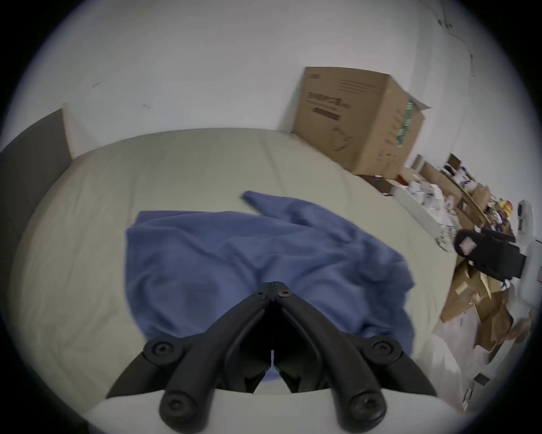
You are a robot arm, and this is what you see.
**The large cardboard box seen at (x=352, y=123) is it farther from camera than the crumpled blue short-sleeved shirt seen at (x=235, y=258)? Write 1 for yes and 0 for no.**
1

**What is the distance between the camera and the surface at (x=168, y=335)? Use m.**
0.13 m

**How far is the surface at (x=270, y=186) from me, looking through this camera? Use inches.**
16 in

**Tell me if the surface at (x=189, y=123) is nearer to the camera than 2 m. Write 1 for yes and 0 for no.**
1

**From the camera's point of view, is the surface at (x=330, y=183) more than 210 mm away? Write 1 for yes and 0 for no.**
1

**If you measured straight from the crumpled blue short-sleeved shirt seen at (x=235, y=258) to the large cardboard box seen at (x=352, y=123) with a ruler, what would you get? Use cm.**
74 cm

